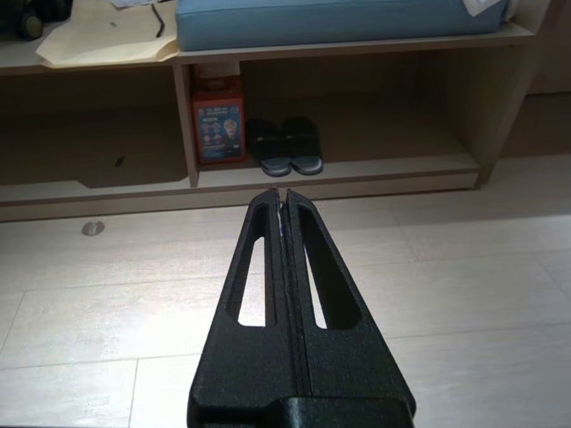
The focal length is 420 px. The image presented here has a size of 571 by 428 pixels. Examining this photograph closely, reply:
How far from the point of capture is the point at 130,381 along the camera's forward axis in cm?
75.6

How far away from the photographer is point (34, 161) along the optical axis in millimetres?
1158

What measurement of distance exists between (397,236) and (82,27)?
0.941m

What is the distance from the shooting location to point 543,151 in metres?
1.399

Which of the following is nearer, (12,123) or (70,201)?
(70,201)

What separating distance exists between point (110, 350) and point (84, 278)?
217 mm

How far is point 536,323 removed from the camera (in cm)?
90.7

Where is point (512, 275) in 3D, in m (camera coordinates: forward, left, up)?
(1.008, -0.522, -0.142)

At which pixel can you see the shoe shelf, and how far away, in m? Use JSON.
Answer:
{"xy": [184, 128], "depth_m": 0.976}

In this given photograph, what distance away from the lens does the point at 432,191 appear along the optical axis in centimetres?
122.7

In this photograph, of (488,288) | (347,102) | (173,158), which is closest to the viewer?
(488,288)

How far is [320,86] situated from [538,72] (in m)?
0.814

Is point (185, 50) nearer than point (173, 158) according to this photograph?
Yes

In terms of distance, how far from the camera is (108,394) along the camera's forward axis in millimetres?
734

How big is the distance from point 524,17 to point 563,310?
2.155 feet

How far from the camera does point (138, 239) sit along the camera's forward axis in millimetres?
1041

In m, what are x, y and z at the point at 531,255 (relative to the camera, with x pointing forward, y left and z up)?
(1.056, -0.593, -0.100)

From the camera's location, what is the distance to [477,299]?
0.948 metres
